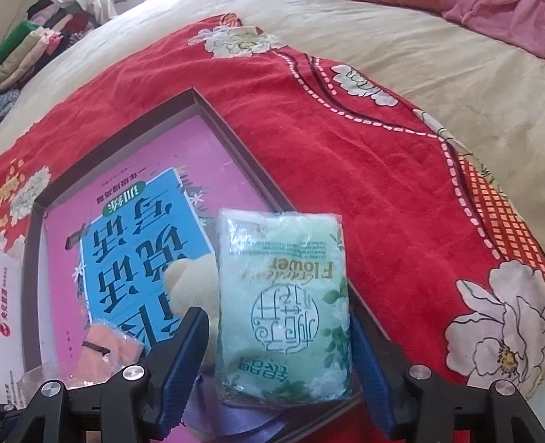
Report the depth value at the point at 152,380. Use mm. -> 71 millimetres
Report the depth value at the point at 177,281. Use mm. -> 148 millimetres
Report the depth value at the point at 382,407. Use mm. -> 66 millimetres
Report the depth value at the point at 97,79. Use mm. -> 481 millimetres
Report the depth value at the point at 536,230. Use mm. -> 141 millimetres
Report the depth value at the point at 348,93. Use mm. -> 253 millimetres
